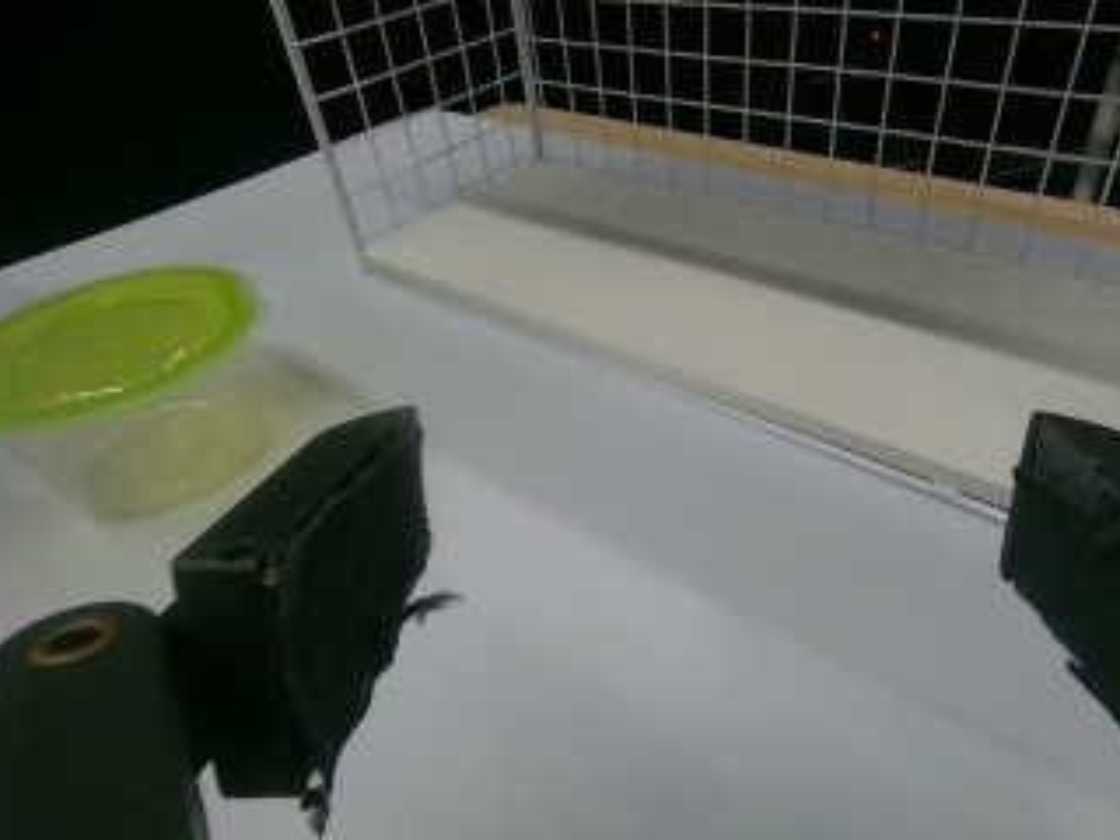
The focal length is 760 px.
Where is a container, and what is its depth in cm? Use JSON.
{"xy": [106, 376], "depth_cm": 26.0}
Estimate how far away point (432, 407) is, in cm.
33.7
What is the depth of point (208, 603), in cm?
6.3
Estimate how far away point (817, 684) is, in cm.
22.0
